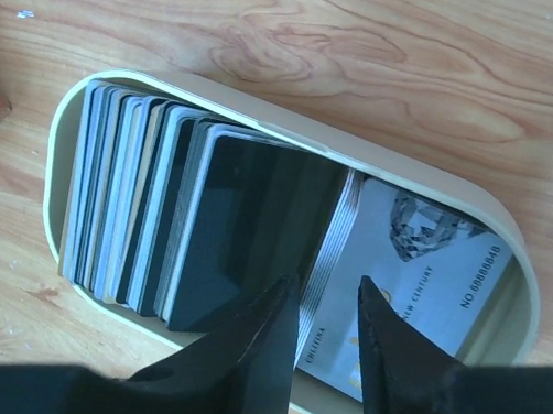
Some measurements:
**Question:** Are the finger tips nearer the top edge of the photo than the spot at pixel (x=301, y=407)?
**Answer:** yes

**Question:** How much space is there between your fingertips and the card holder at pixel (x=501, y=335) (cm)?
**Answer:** ~6.3 cm

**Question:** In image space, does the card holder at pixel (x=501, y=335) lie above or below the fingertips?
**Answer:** below

